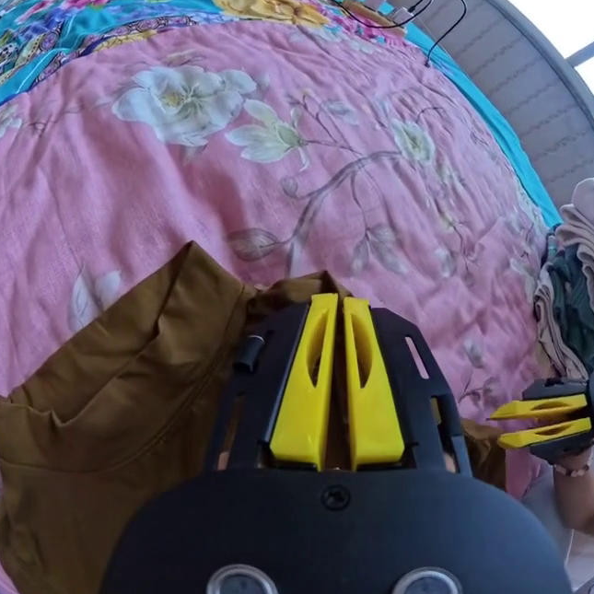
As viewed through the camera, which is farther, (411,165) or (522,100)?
(522,100)

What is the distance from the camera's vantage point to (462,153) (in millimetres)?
364

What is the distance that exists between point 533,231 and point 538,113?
3.402 feet

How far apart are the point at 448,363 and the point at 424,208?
0.612ft

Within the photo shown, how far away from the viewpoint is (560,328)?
323 mm

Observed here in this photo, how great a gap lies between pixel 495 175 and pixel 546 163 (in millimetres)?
1021

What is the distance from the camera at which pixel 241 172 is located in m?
0.195

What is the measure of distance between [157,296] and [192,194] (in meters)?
0.079

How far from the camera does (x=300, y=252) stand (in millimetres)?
205

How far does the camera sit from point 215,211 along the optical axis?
18.7cm

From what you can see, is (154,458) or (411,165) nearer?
(154,458)

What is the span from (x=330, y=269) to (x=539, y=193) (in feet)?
2.714

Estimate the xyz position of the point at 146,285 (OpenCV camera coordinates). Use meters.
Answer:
(-0.098, -0.007, 0.156)

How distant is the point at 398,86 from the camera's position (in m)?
0.348

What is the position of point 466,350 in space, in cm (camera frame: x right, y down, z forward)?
(19.2, 6.3, 25.1)

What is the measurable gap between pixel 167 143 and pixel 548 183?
1.623 metres

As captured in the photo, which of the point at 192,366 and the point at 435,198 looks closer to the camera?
the point at 192,366

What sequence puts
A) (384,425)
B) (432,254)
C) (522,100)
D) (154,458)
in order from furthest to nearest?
(522,100) → (432,254) → (154,458) → (384,425)

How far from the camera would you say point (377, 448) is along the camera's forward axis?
0.059 meters

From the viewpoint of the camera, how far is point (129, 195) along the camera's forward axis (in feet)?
0.531

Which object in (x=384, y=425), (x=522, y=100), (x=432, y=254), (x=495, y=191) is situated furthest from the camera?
(x=522, y=100)

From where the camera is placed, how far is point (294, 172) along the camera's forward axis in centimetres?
21.3

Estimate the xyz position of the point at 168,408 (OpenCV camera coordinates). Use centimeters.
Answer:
(-8.5, 7.0, 15.0)
